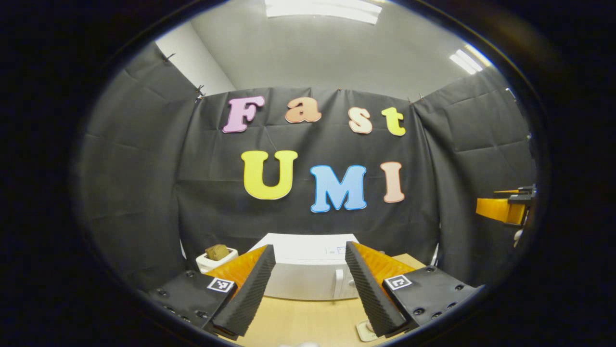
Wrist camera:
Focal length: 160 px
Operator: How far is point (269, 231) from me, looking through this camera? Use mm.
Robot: Looks like 834 mm.
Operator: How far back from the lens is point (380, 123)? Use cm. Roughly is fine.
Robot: It's 105 cm away.
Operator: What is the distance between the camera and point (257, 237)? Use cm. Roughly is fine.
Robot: 81 cm or so.
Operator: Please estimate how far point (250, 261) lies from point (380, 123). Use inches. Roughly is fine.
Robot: Around 49 in.
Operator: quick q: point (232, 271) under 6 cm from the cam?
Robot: no
